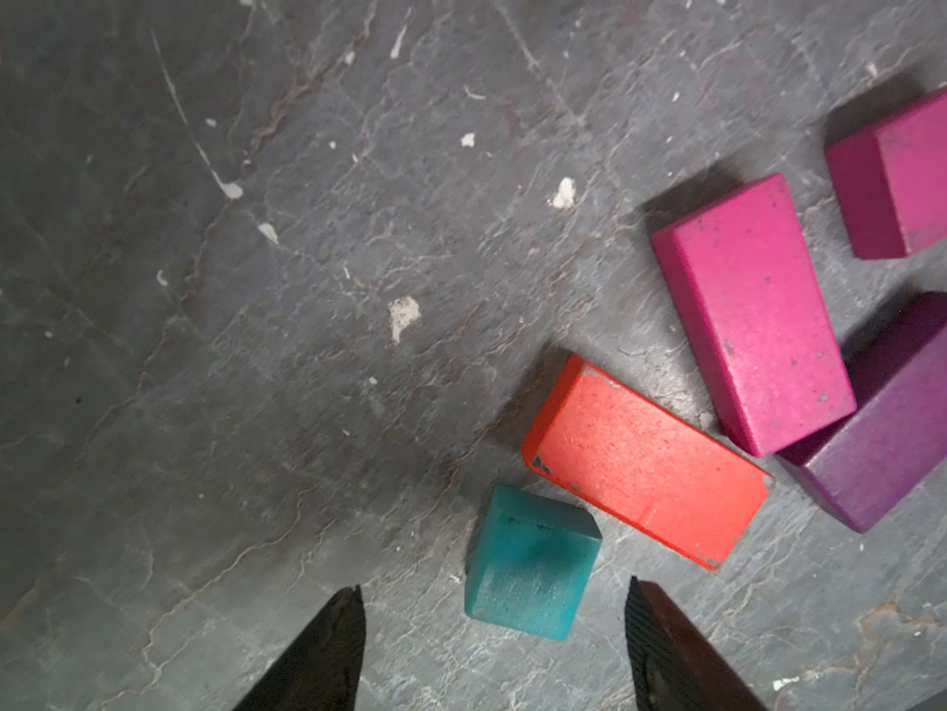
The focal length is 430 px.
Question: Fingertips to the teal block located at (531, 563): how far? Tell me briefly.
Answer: The separation between the fingertips and the teal block located at (531, 563) measures 0.022 metres.

